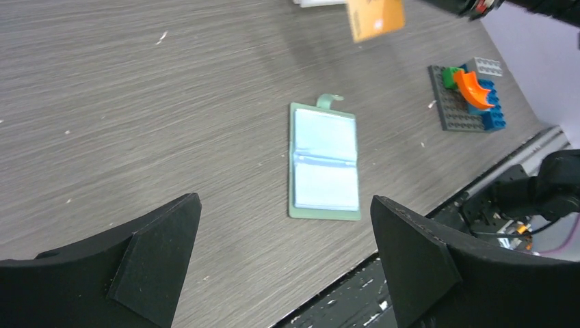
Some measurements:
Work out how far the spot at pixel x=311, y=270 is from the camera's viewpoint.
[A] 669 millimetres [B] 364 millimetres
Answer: B
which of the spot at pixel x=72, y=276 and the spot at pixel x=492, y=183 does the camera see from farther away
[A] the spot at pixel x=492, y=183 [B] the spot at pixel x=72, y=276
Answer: A
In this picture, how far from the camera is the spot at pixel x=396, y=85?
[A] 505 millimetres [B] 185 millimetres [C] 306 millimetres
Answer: A
